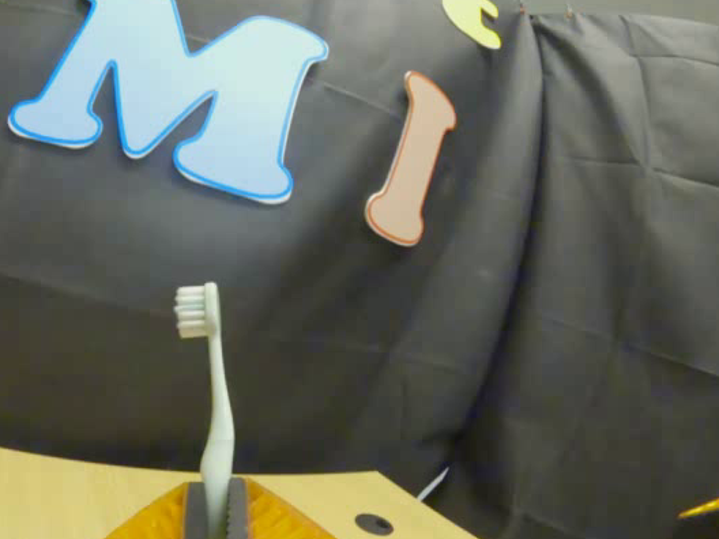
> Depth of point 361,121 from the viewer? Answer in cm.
approx. 73.2cm
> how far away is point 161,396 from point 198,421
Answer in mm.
approx. 78mm
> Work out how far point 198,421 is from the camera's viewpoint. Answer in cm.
approx. 58.1cm
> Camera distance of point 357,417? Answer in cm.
approx. 78.4cm
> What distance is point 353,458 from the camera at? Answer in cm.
approx. 79.9cm
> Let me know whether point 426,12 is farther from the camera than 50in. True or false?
false
